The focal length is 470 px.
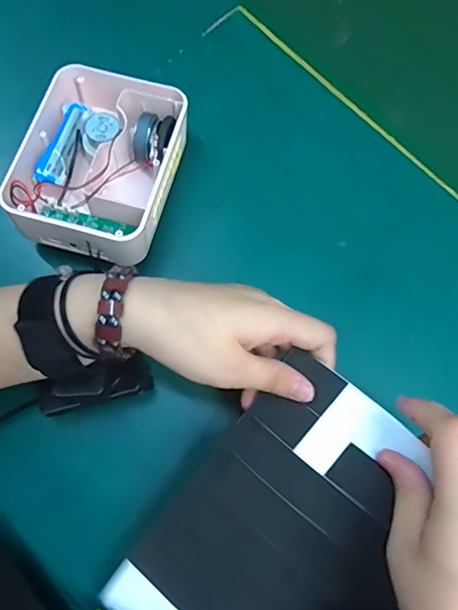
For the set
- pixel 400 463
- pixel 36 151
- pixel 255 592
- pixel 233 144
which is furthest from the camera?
pixel 233 144

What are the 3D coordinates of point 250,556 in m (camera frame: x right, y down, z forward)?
(0.012, 0.151, 0.277)

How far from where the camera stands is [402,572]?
0.211 meters

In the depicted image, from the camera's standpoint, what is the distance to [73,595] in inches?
11.20

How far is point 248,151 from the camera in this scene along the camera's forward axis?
1.227ft

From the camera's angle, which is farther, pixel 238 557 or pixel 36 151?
pixel 36 151

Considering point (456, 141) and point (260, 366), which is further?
point (456, 141)

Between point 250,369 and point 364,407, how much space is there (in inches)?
2.59

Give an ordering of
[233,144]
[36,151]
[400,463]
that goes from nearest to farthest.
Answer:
[400,463], [36,151], [233,144]

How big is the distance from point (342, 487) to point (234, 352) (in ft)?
0.316

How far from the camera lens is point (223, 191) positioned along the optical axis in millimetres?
362

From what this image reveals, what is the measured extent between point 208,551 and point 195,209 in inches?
9.24

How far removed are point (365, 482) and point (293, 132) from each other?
0.261 m

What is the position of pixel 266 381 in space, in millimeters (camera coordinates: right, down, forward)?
(20, 42, 256)

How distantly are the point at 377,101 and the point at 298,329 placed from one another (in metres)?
0.245

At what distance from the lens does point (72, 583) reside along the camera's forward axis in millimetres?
288

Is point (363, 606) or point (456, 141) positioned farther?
point (456, 141)

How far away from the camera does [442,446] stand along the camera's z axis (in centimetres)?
20.8

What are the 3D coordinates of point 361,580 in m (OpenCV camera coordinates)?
(0.070, 0.148, 0.251)

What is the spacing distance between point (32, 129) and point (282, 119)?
0.189m

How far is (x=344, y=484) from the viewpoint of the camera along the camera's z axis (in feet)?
0.843

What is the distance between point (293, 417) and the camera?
265 mm

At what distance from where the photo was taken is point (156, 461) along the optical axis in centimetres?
32.4
